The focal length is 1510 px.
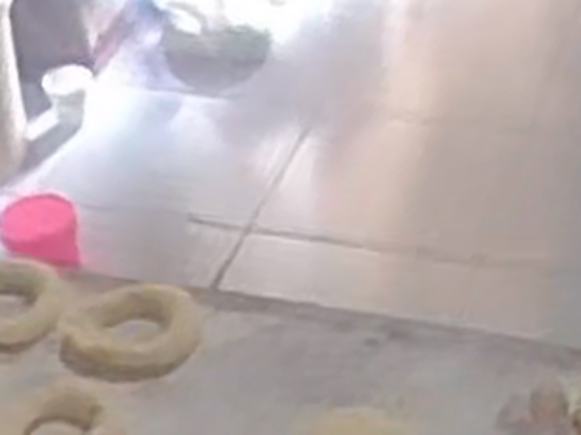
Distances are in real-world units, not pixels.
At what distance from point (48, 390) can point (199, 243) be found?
1966 millimetres

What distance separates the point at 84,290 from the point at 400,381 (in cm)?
19.0

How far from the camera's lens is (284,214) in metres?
2.849

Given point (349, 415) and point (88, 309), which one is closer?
point (349, 415)

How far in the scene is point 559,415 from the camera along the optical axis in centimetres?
71.6

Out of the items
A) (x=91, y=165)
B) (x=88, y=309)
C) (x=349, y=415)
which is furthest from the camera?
(x=91, y=165)

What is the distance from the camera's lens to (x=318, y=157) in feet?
9.344

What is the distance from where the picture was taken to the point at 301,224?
111.60 inches

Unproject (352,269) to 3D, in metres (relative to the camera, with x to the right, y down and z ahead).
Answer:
(0.103, 0.086, 2.502)

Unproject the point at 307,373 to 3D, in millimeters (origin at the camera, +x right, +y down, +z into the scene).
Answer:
(9, 78, 757)

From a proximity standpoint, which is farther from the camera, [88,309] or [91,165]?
[91,165]

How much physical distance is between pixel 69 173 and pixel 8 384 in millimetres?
2060

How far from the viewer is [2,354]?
792 millimetres

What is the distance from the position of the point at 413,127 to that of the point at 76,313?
2084 millimetres

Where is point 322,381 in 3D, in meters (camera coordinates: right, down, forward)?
(0.016, 0.082, 0.753)

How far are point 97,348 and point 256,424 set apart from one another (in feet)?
0.338

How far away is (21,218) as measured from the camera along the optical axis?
2434mm

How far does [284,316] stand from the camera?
0.797m

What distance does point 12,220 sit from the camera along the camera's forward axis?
2.433 m

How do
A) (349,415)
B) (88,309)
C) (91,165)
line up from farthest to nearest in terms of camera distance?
(91,165) → (88,309) → (349,415)

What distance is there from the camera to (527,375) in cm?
73.8

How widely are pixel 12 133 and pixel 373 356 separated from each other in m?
2.004

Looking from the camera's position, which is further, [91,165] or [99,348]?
[91,165]
